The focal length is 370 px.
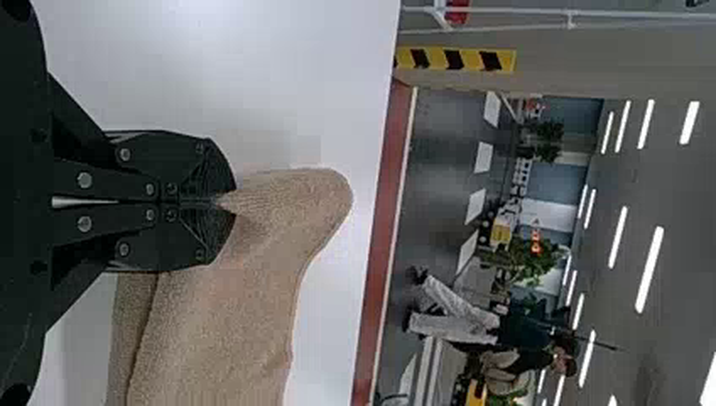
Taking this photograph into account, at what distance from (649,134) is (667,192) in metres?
2.059

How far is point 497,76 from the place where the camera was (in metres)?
2.063

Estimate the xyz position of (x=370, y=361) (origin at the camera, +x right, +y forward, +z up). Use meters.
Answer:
(0.111, 3.261, -1.427)

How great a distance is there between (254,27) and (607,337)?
8246 mm

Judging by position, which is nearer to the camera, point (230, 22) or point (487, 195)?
point (230, 22)

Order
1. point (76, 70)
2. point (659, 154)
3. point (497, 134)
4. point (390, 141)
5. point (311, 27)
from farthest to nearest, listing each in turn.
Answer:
point (497, 134)
point (659, 154)
point (390, 141)
point (311, 27)
point (76, 70)

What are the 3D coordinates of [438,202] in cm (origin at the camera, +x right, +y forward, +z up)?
(97.0, 444.6, -0.8)

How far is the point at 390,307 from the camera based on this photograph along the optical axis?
3.527m

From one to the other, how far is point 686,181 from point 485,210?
417.1cm

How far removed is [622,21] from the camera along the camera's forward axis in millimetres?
1563

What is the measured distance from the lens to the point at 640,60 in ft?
5.116

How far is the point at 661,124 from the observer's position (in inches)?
239.43

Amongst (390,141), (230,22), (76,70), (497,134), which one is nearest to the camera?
(76,70)

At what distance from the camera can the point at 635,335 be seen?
17.244 feet

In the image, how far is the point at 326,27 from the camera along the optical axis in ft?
1.166

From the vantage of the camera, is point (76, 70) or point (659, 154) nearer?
point (76, 70)

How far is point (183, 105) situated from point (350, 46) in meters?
0.216

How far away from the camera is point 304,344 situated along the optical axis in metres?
0.436

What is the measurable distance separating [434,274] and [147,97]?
5.036 metres

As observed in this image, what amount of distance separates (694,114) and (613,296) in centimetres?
354.3

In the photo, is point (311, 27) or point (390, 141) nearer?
point (311, 27)

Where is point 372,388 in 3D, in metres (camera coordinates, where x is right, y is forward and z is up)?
(0.132, 3.416, -1.751)

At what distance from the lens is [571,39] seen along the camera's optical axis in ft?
5.443
